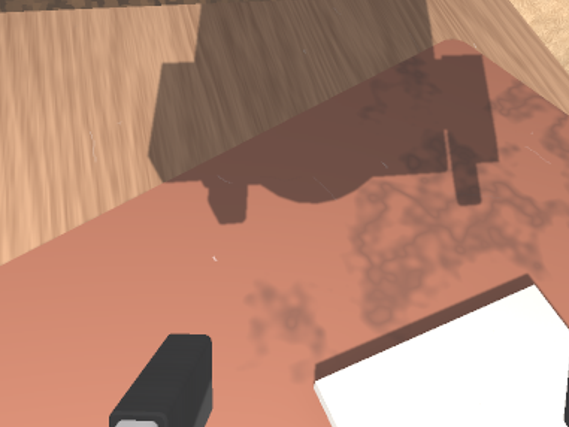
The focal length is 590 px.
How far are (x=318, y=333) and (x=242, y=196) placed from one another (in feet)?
0.239

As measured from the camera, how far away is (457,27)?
0.364 meters

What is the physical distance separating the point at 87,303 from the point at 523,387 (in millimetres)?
165

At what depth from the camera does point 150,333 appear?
0.225m

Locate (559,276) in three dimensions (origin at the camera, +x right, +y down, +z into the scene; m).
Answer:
(0.122, 0.028, 0.254)

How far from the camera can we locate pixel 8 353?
0.714 feet

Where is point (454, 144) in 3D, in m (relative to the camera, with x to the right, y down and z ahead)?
(0.088, -0.036, 0.299)

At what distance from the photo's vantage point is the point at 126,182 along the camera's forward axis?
0.267m

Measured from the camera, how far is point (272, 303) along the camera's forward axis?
0.774ft

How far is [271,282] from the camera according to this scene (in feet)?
0.792

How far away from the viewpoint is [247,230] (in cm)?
25.6

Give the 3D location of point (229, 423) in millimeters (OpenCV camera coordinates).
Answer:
(-18, 71, 208)

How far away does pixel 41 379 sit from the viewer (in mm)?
213

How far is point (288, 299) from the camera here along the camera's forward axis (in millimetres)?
238
